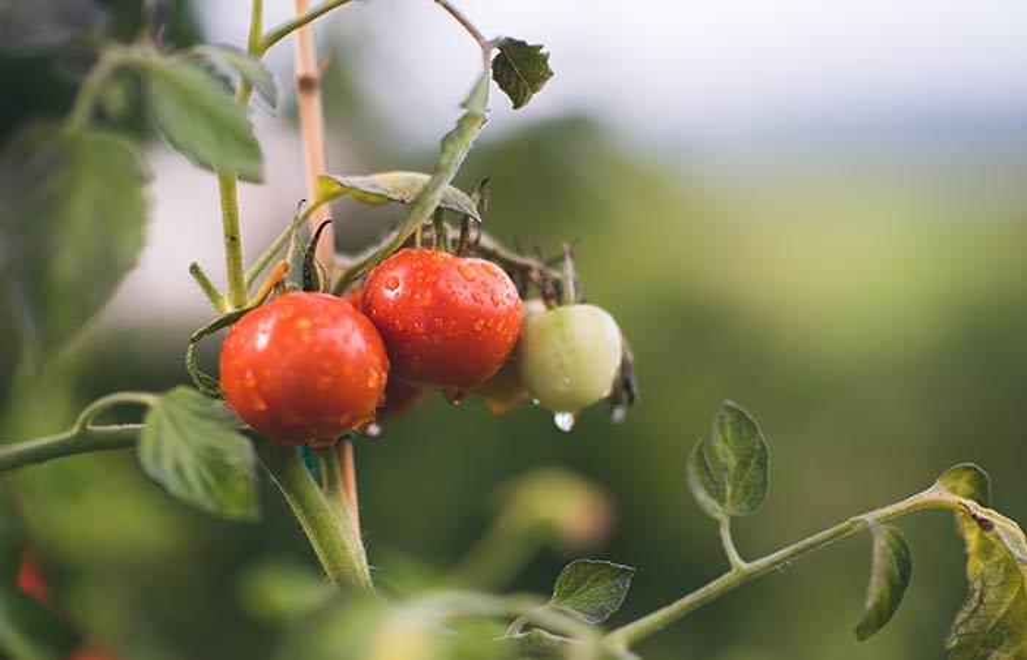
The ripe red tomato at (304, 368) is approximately 3.8 centimetres in width.
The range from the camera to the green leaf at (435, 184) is 35.9 centimetres.
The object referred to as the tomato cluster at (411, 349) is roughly 9.8 centimetres long.
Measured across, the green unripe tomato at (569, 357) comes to 2.8 centimetres.
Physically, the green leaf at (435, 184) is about 5.8 centimetres in length.
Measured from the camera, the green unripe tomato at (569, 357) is 43.2 centimetres away.
